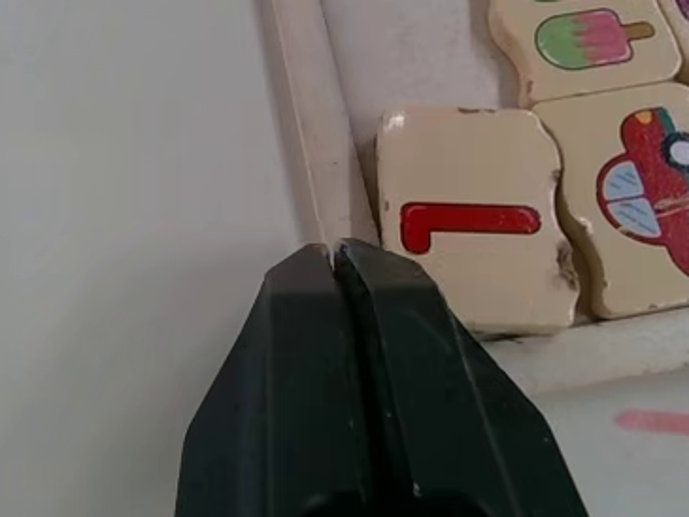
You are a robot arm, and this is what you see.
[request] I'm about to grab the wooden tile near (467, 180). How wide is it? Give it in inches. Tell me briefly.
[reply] Roughly 1.0 inches.
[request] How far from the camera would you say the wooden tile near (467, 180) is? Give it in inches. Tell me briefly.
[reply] It's about 4.4 inches away.
